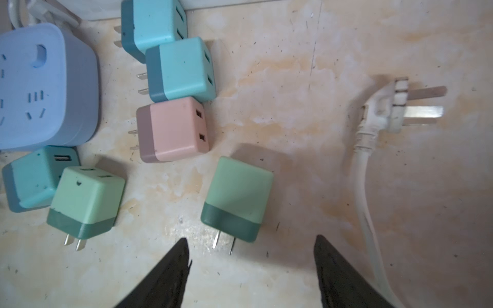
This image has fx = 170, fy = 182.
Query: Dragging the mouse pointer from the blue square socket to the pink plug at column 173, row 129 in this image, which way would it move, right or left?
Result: right
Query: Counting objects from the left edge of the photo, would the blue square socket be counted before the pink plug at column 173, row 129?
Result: yes
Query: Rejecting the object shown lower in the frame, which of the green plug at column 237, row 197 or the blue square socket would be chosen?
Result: the blue square socket
